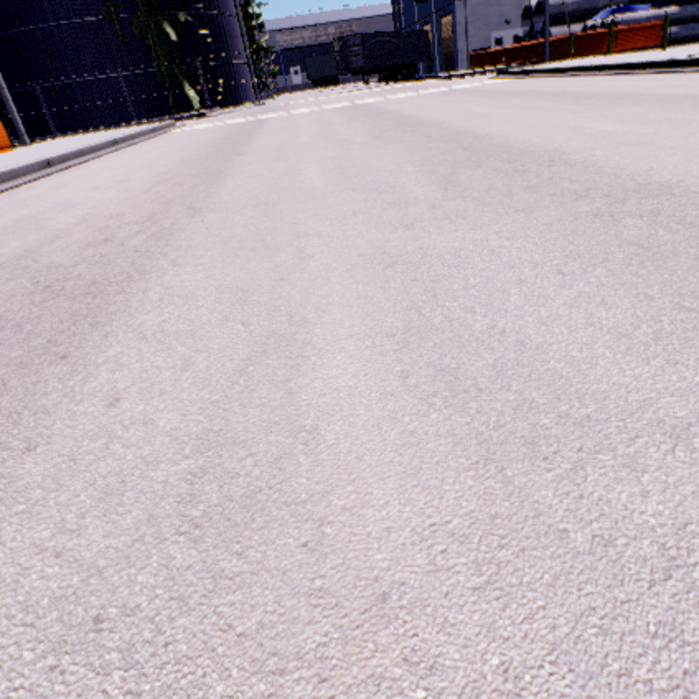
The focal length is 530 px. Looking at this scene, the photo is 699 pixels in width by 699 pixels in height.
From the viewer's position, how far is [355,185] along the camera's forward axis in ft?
17.8

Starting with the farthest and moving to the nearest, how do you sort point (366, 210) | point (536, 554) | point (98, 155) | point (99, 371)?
point (98, 155) > point (366, 210) > point (99, 371) > point (536, 554)

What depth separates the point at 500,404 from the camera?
163 cm

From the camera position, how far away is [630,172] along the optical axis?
13.6ft

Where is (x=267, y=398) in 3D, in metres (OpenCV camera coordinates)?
(-0.28, 0.18, 1.91)

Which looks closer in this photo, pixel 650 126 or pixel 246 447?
pixel 246 447

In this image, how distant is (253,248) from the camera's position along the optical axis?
382cm

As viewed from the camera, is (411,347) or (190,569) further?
(411,347)

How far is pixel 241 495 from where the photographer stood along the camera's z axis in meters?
1.46

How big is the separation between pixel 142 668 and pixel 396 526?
595 millimetres

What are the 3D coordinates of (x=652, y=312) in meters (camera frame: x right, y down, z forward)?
(1.20, -0.14, 2.00)

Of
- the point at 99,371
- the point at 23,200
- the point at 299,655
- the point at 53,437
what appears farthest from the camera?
the point at 23,200

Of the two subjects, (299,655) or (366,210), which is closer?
(299,655)

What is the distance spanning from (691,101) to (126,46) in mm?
37615

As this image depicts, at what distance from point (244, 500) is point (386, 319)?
3.79 feet

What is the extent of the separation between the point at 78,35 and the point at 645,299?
138 ft

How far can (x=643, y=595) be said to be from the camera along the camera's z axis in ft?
3.21

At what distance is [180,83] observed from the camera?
3784cm

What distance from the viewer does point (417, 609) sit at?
1.05 meters

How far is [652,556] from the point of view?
1052 mm

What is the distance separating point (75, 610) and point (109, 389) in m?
1.11

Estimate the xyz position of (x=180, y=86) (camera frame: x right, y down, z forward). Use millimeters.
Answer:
(-11450, -18019, 37932)

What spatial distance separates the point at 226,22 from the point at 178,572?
4707 centimetres
